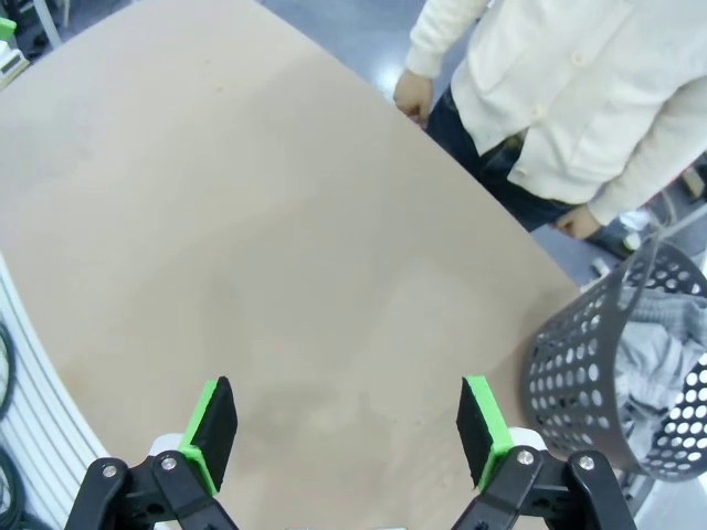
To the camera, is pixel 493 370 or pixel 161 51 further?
pixel 161 51

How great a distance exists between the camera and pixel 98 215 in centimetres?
44.2

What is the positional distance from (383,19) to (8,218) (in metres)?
2.061

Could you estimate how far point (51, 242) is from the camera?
0.420m

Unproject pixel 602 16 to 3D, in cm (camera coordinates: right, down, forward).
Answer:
(29.1, -30.4, 32.8)

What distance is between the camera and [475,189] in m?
0.535

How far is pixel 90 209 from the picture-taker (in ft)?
1.453

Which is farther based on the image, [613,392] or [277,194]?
[277,194]

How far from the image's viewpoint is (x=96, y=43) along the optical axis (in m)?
0.539

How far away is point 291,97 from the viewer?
540 millimetres

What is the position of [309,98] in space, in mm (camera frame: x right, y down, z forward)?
(-62, -260, 544)

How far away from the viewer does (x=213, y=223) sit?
0.462m

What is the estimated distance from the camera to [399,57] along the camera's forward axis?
1.773 m

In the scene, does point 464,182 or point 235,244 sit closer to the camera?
point 235,244

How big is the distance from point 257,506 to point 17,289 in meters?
0.406

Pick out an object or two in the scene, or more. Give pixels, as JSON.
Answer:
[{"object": "black mesh basket", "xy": [586, 364]}]

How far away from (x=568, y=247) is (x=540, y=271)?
1.290 m

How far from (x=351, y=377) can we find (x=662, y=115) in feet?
1.744
